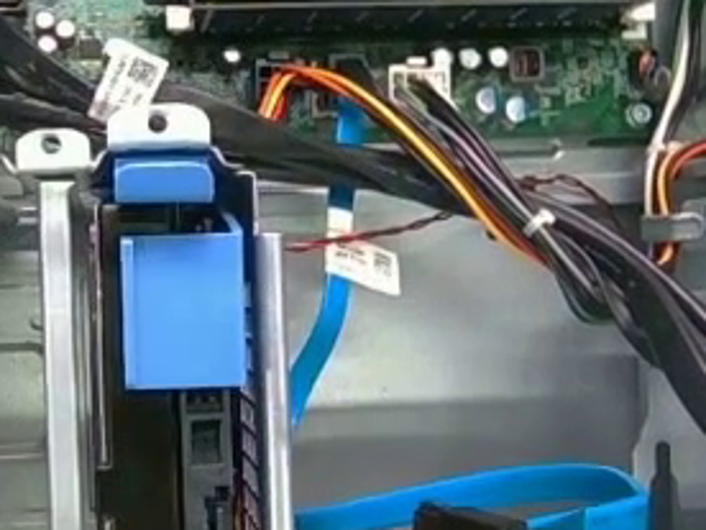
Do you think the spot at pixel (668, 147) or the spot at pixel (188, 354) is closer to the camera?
The spot at pixel (188, 354)
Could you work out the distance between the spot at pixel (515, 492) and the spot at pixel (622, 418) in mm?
Around 152 millimeters
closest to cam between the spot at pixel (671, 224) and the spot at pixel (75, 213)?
The spot at pixel (75, 213)
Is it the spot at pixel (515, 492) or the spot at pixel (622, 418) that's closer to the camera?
The spot at pixel (515, 492)
